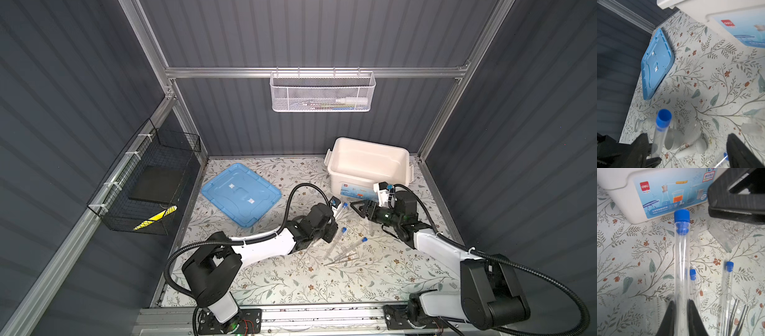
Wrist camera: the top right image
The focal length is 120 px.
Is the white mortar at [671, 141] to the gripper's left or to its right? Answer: Left, that's it.
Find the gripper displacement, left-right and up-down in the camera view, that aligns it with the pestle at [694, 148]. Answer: Shift 0.6 inches to the right and 5.5 inches down.
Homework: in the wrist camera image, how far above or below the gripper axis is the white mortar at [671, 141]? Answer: Target offset 6.4 inches down.
